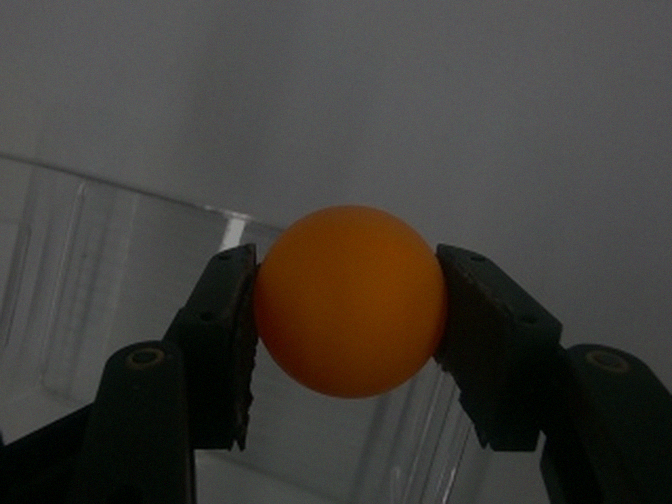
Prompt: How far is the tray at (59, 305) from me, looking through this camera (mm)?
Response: 306 millimeters

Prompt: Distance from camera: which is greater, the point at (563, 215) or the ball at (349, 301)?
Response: the point at (563, 215)

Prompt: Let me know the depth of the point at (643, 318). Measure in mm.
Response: 253 millimeters

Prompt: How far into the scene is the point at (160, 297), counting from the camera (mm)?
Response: 293 millimeters

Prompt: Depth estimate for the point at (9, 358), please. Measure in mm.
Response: 315 millimeters

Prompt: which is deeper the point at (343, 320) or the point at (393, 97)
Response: the point at (393, 97)

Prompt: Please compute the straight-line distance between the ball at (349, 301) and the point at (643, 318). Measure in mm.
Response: 240 millimeters

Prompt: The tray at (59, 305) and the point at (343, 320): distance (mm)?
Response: 302 millimeters

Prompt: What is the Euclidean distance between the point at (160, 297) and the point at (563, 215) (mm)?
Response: 247 millimeters

